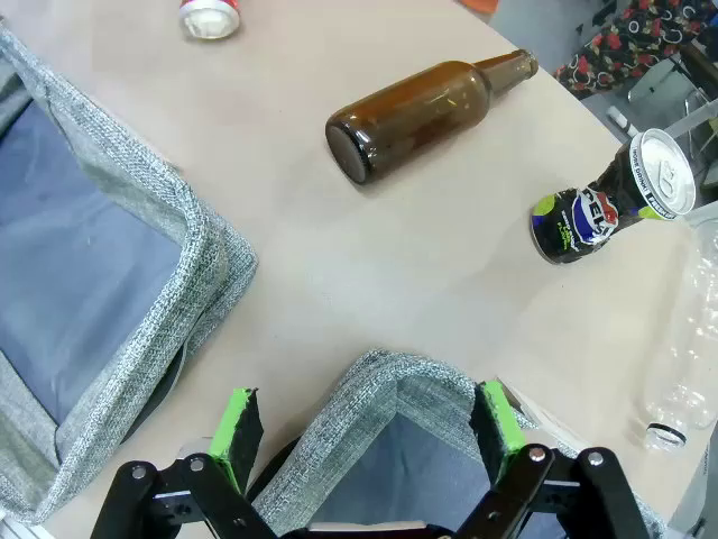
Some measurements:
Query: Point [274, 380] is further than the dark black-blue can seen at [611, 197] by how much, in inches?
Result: 1.7 inches
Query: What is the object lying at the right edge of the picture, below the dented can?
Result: It is a clear plastic bottle with a dark cap.
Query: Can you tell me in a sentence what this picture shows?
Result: A robot gripper with green-tipped fingers is over a pale table holding fabric baskets, a glass bottle, drink cans and a clear plastic bottle.
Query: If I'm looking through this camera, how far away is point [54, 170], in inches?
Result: 9.5 inches
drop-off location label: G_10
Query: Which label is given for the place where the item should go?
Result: The drop-off location label is G_10.
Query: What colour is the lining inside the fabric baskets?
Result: The lining is a greyish blue.
